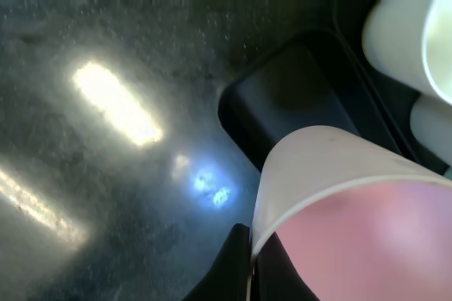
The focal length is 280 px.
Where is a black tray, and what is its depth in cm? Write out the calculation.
Position in the image: (301, 90)
Endpoints: (245, 152), (365, 85)
Span in pixels = √((365 - 245)² + (152 - 85)²) = 137 px
True span ≈ 10.5 cm
Distance from the camera = focal length × true span / span in pixels = 280 × 10.5 / 137 = 21.5 cm
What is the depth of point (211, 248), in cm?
25.5
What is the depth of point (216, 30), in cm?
19.6
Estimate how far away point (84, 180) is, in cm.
22.1
